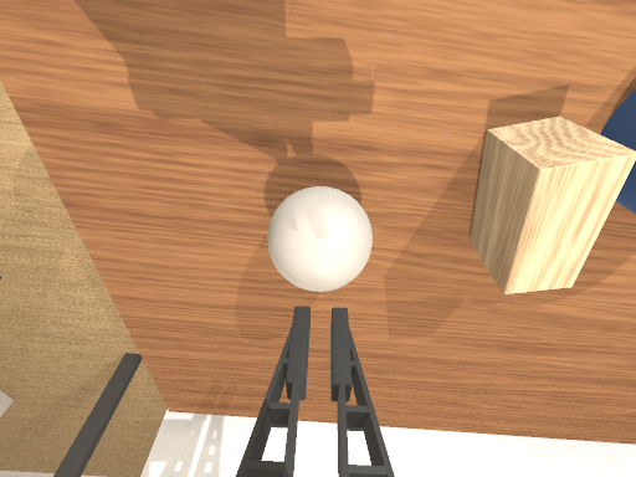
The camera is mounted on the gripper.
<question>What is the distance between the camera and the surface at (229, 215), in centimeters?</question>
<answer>Approximately 21.6 centimeters</answer>
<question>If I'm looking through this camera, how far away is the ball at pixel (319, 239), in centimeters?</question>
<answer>Approximately 15.2 centimeters</answer>
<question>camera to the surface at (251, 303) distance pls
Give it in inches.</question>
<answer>Approximately 11.0 inches</answer>
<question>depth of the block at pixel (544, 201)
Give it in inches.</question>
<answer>Approximately 5.5 inches</answer>
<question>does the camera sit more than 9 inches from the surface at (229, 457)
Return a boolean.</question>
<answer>True</answer>
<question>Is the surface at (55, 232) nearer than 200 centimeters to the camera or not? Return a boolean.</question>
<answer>True</answer>
